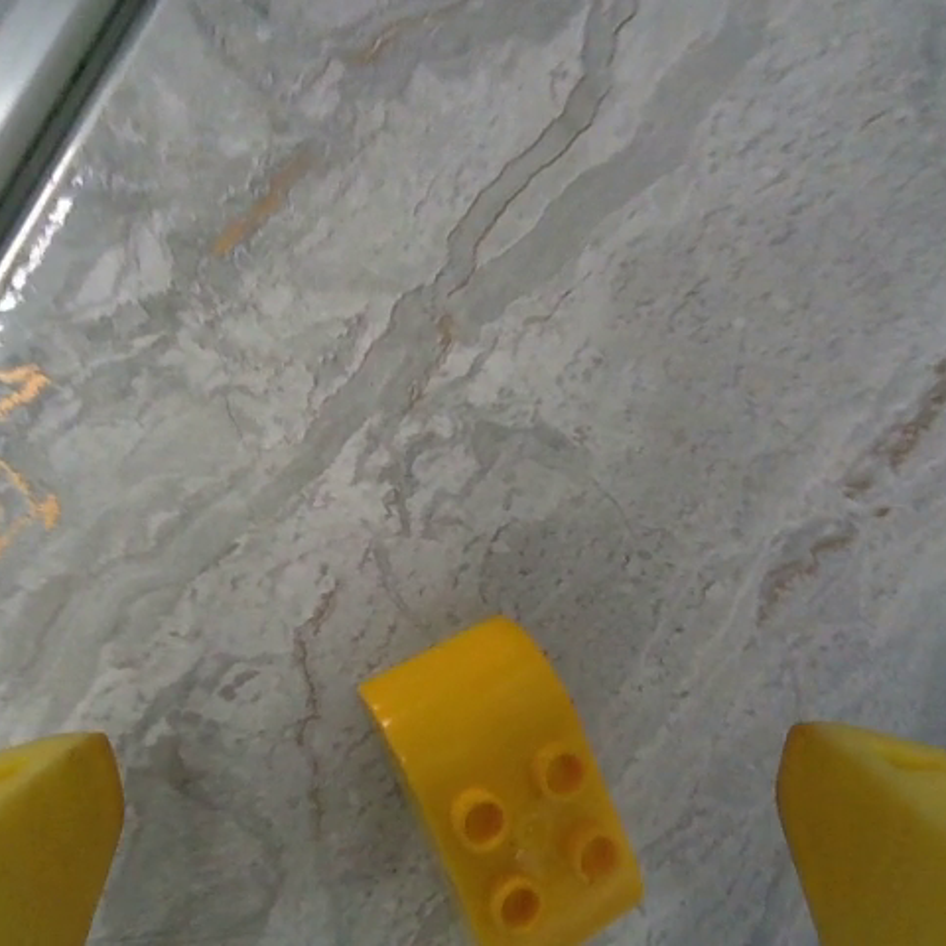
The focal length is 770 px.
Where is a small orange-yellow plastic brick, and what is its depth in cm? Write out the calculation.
Position in the image: (475, 718)
Opposite edges: (427, 831), (591, 754)
Span in pixels = sqrt((591 - 427)^2 + (831 - 754)^2) = 181 px
True span: about 3.2 cm
Distance from the camera = focal length * true span / span in pixels = 770 * 3.2 / 181 = 13.6 cm
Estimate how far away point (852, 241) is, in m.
0.19
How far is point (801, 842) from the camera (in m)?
0.09
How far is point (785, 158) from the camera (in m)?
0.18
